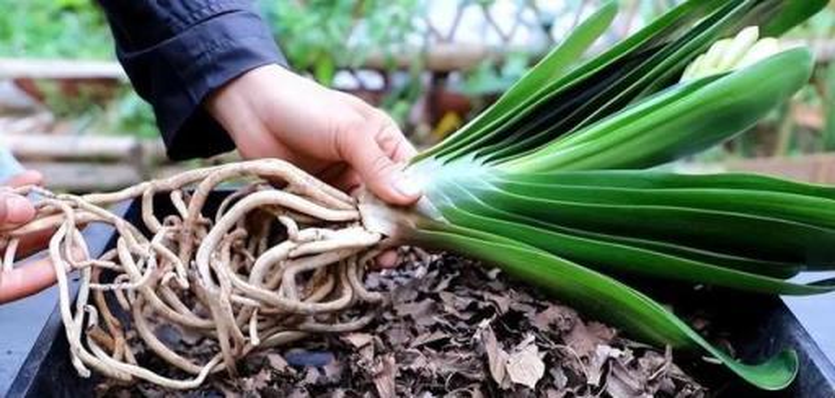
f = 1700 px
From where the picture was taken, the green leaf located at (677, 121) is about 1.39 m away.
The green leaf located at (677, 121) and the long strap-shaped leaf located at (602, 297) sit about 0.16 m from each other.
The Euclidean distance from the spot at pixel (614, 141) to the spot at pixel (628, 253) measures 0.10 m.
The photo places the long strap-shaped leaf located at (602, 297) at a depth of 1.40 m.
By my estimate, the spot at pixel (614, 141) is 1.43 m from the camera.
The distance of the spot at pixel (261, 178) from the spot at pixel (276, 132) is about 0.12 m.
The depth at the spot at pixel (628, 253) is 1.41 m.
